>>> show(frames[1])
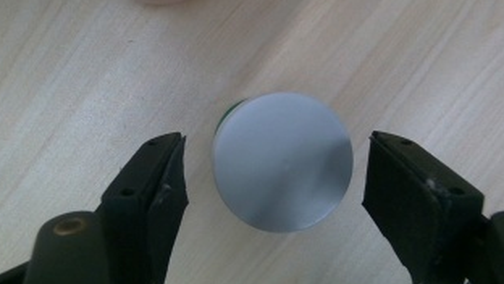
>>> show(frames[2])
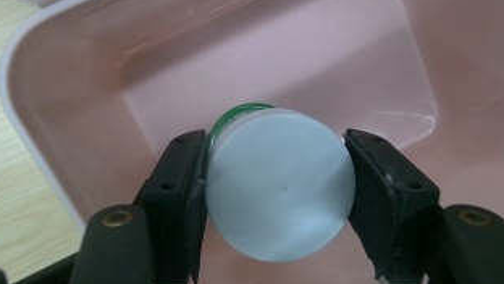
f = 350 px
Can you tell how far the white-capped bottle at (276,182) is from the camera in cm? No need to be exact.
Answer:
9 cm.
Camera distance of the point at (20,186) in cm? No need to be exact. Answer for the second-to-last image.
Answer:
14 cm.
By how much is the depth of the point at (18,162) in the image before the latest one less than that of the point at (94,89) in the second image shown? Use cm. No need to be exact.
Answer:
5 cm.
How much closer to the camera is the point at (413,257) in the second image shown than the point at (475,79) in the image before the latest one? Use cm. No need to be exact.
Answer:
8 cm.
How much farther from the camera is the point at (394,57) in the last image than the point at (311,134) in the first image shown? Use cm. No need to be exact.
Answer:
15 cm.
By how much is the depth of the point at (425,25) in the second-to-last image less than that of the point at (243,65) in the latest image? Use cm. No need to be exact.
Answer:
8 cm.
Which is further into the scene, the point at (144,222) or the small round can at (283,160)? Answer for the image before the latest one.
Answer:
The small round can at (283,160).
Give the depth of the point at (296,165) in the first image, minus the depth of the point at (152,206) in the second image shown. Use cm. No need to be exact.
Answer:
3 cm.
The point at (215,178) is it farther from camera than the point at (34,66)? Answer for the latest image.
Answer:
No.
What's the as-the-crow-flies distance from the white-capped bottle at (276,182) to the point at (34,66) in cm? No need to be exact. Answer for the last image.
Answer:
9 cm.
